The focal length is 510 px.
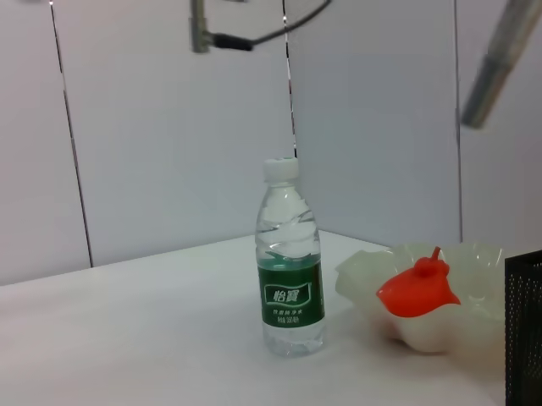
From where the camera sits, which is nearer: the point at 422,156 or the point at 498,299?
the point at 498,299

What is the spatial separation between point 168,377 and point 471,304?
1.057 ft

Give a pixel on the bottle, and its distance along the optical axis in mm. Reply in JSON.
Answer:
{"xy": [292, 271], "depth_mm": 457}

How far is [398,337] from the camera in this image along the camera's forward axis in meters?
0.472

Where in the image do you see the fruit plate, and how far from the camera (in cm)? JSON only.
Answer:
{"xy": [475, 262], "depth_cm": 57.8}

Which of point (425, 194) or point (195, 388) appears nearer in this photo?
point (195, 388)

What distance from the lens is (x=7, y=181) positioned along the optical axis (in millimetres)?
807

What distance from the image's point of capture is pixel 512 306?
0.346 meters

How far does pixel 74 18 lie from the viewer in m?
0.812

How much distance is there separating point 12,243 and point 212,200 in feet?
1.111

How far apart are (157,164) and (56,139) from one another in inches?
6.53

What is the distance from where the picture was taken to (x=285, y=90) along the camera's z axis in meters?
1.003

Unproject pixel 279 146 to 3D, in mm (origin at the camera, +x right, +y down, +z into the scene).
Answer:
(4, -115, 1016)

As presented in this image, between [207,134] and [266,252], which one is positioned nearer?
[266,252]

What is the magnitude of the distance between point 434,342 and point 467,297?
14.6 centimetres

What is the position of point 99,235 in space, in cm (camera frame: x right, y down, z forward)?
(-30.4, 5.4, 88.3)

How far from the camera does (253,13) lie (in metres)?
0.947

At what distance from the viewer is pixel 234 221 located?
0.996 m

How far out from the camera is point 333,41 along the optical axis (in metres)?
0.864

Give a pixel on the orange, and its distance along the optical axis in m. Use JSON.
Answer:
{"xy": [417, 288], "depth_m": 0.467}
